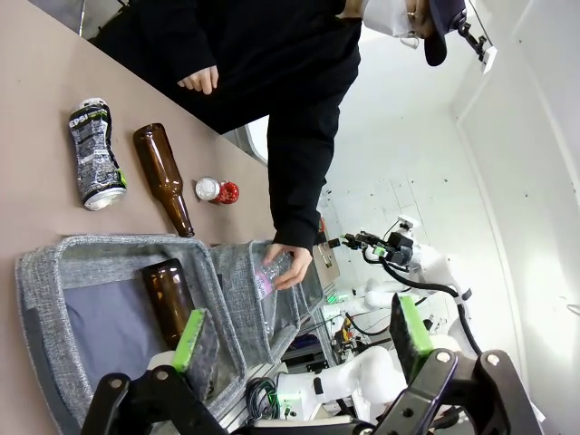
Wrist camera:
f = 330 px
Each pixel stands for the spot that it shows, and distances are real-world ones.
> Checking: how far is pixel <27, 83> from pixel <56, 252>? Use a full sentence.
Between pixel <27, 83> and pixel <56, 252>, the distance is 238 mm.
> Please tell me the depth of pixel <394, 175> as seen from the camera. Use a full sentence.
Pixel <394, 175> has a depth from the camera of 3540 mm.
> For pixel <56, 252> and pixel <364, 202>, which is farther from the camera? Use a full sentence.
Of pixel <56, 252> and pixel <364, 202>, the one farther from the camera is pixel <364, 202>.
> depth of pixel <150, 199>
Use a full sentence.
The estimated depth of pixel <150, 199> from the camera is 491 mm.
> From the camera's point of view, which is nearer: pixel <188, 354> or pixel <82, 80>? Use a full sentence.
Depth-wise, of pixel <188, 354> and pixel <82, 80>, the nearer is pixel <188, 354>.
